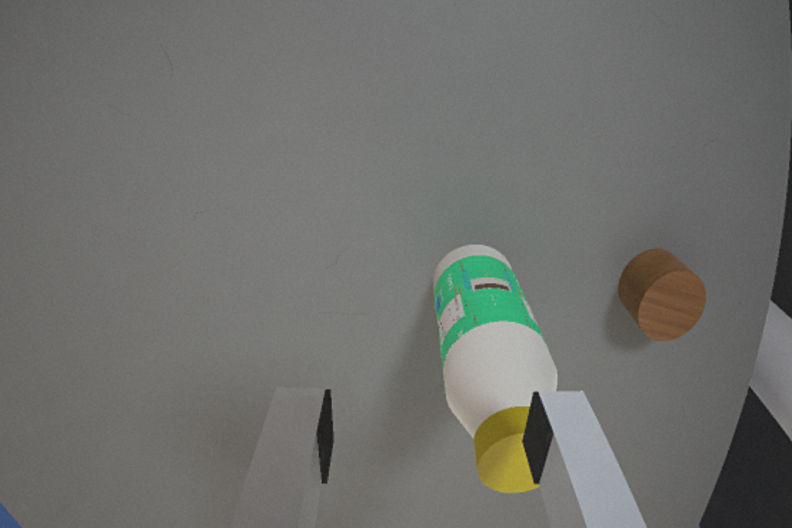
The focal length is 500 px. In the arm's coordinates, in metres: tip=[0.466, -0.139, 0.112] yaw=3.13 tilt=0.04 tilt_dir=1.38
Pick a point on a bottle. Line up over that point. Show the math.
Bottle: pixel (491, 359)
Spot straight below the gripper: (415, 210)
Gap right in the picture ≈ 0.026 m
Gap up in the picture ≈ -0.023 m
Picture right, in the arm's axes = (cos(yaw), sin(yaw)) = (cos(3.13), sin(3.13)) = (-1.000, 0.012)
Picture up, in the arm's axes = (-sin(yaw), cos(yaw)) = (-0.012, -1.000)
Move = gap right * picture right + gap up * picture up = 0.026 * (-1.000, 0.012) + (-0.023) * (-0.012, -1.000) = (-0.026, 0.023) m
Target = tip + move = (0.466, -0.139) + (-0.026, 0.023) = (0.440, -0.116) m
Distance to move = sqrt((-0.026)^2 + 0.023^2) = 0.035 m
Already lined up (within 0.02 m)? 0.035 >= 0.02, so no
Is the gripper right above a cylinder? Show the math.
Cylinder: pixel (662, 295)
Spot straight below the gripper: (415, 210)
Gap right in the picture ≈ 0.136 m
Gap up in the picture ≈ -0.029 m
Picture right, in the arm's axes = (cos(yaw), sin(yaw)) = (cos(3.13), sin(3.13)) = (-1.000, 0.012)
Picture up, in the arm's axes = (-sin(yaw), cos(yaw)) = (-0.012, -1.000)
Move = gap right * picture right + gap up * picture up = 0.136 * (-1.000, 0.012) + (-0.029) * (-0.012, -1.000) = (-0.136, 0.031) m
Target = tip + move = (0.466, -0.139) + (-0.136, 0.031) = (0.330, -0.108) m
Distance to move = sqrt((-0.136)^2 + 0.031^2) = 0.139 m
Lined up (within 0.02 m)? 0.139 >= 0.02, so no
